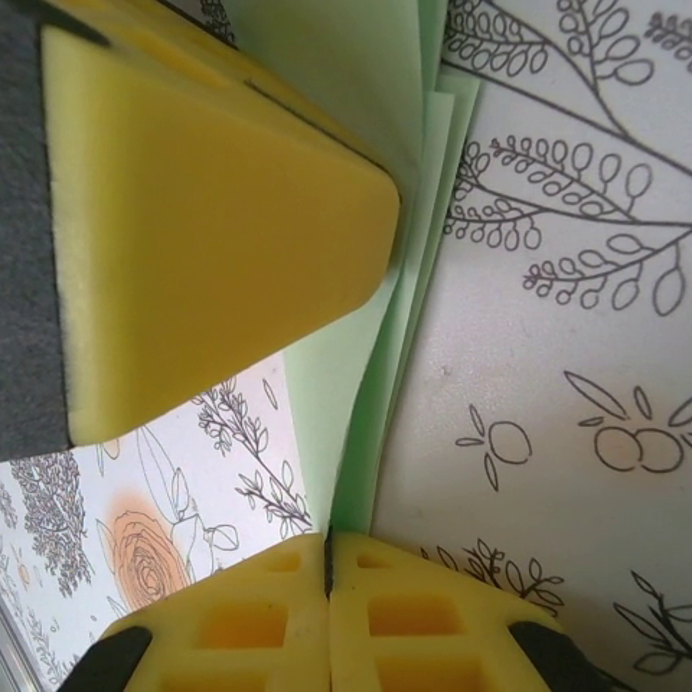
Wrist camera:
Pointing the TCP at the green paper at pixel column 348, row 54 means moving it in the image up.
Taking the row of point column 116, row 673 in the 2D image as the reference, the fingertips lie above it.
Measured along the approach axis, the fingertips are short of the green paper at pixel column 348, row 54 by 1.4 cm.
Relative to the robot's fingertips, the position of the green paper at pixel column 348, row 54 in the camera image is higher.
